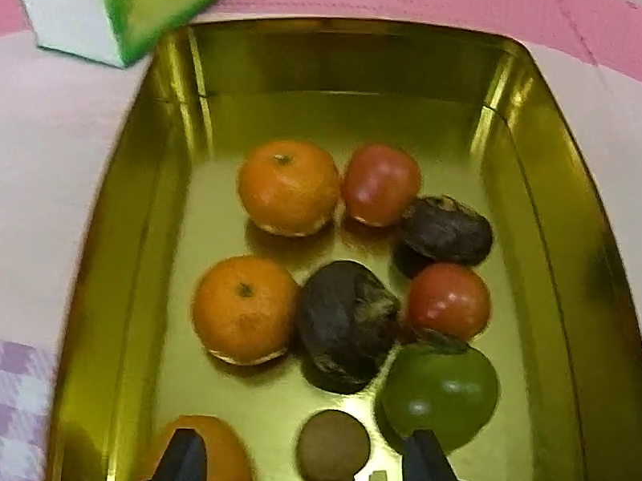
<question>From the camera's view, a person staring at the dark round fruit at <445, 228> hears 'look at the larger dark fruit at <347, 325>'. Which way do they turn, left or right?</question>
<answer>left</answer>
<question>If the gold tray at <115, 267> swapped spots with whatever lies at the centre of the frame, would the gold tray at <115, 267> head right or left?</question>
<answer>right</answer>
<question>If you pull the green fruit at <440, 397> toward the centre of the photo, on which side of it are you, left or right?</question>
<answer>left</answer>
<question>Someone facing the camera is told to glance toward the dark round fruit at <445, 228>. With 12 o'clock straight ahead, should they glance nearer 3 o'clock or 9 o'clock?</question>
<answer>9 o'clock</answer>
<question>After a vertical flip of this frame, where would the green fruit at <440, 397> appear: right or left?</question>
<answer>right</answer>
